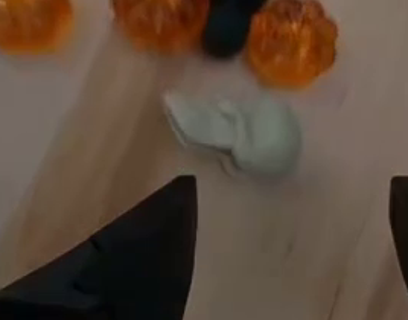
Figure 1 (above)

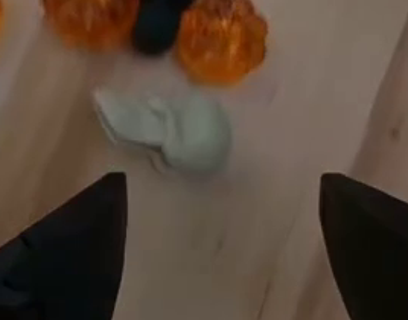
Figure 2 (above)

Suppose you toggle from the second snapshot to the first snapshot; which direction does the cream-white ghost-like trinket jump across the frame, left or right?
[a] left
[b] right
[b]
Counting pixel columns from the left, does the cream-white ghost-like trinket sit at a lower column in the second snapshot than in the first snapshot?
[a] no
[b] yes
[b]
